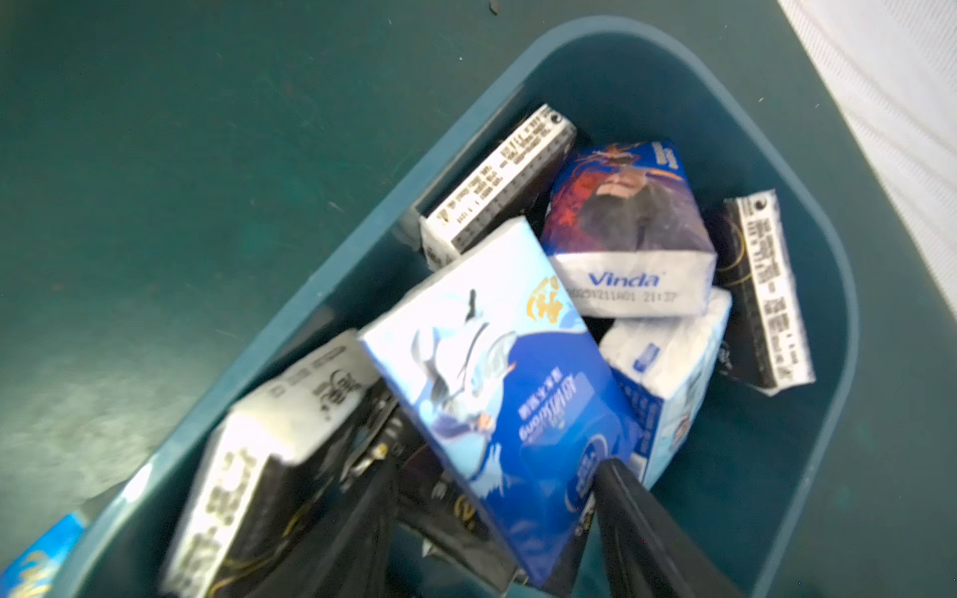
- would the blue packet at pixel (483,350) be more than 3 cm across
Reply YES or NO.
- YES
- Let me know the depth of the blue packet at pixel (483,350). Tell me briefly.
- I'd estimate 8.3 cm.
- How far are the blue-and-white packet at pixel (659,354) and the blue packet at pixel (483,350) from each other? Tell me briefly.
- I get 5.9 cm.
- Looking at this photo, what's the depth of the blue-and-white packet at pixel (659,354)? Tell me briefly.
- That's 10.4 cm.
